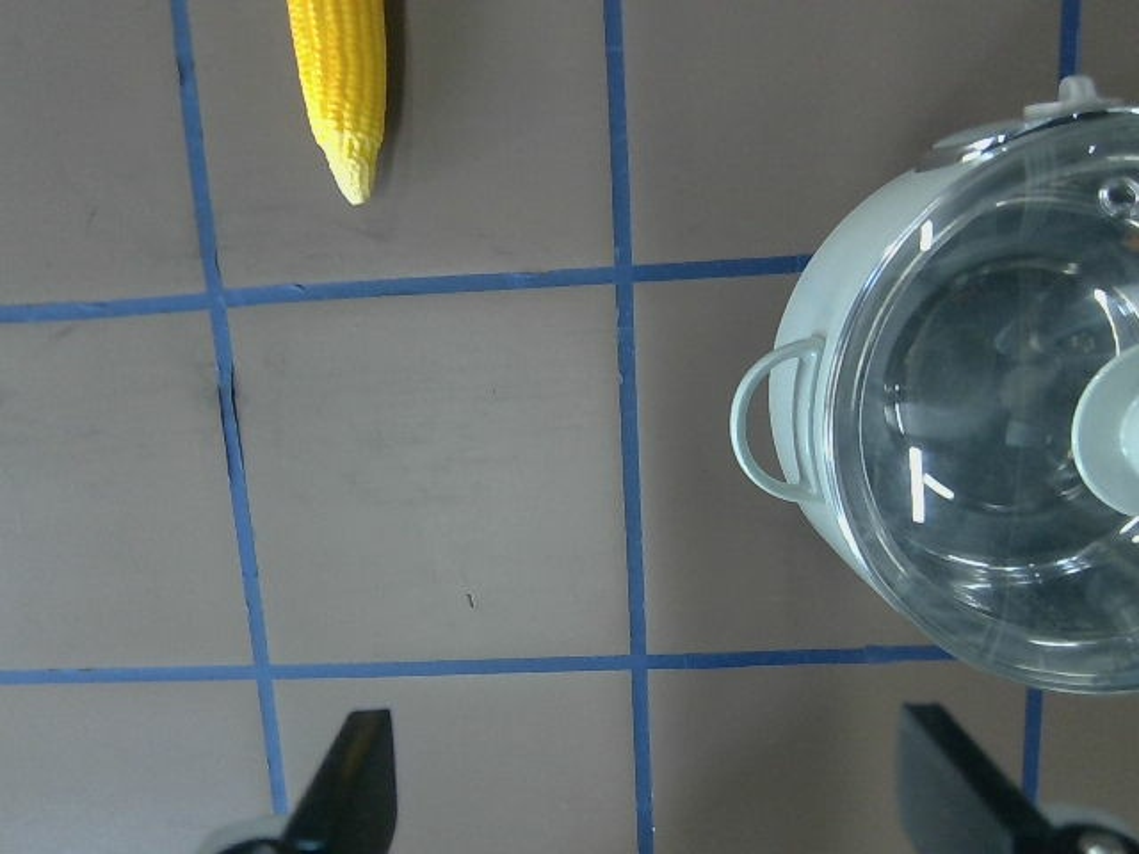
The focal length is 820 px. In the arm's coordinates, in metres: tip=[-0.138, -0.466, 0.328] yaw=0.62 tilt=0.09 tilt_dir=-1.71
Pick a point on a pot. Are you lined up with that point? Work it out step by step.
Pot: pixel (951, 369)
Going straight down, the gripper lands at: (632, 430)
Offset right in the image ~ 0.159 m
Offset up in the image ~ 0.042 m
Image right, in the arm's axes = (cos(yaw), sin(yaw)) = (cos(0.62), sin(0.62)) = (0.814, 0.581)
Image up, in the arm's axes = (-sin(yaw), cos(yaw)) = (-0.581, 0.814)
Move = offset right * image right + offset up * image up = 0.159 * (0.814, 0.581) + 0.042 * (-0.581, 0.814) = (0.105, 0.127) m
Goal = tip + move = (-0.138, -0.466) + (0.105, 0.127) = (-0.033, -0.339) m
Distance to move = sqrt(0.105**2 + 0.127**2) = 0.165 m
Lined up (within 0.02 m)? 0.165 >= 0.02, so no
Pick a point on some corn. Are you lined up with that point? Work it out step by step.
Corn: pixel (339, 34)
Going straight down, the gripper lands at: (632, 430)
Offset right in the image ~ -0.150 m
Offset up in the image ~ 0.212 m
Image right, in the arm's axes = (cos(yaw), sin(yaw)) = (cos(0.62), sin(0.62)) = (0.814, 0.581)
Image up, in the arm's axes = (-sin(yaw), cos(yaw)) = (-0.581, 0.814)
Move = offset right * image right + offset up * image up = -0.150 * (0.814, 0.581) + 0.212 * (-0.581, 0.814) = (-0.245, 0.085) m
Goal = tip + move = (-0.138, -0.466) + (-0.245, 0.085) = (-0.383, -0.381) m
Distance to move = sqrt((-0.245)**2 + 0.085**2) = 0.259 m
Lined up (within 0.02 m)? 0.259 >= 0.02, so no
